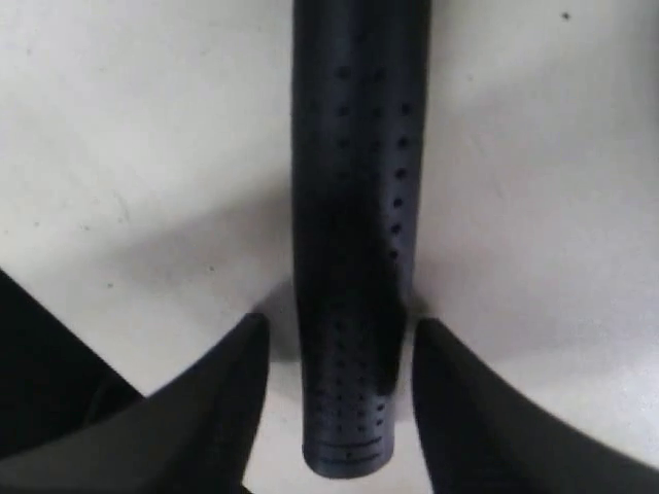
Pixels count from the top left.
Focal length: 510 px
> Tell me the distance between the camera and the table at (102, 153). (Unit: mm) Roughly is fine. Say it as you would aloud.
One hundred three millimetres
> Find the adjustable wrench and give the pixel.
Adjustable wrench not found
